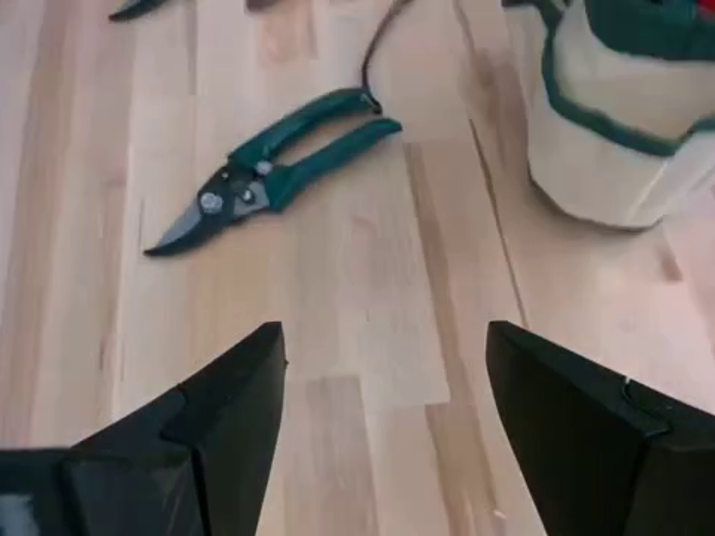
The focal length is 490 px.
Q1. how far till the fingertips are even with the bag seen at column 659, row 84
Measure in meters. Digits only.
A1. 0.097

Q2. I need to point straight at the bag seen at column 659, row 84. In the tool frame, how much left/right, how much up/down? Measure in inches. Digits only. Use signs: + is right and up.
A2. (4.1, 2.2)

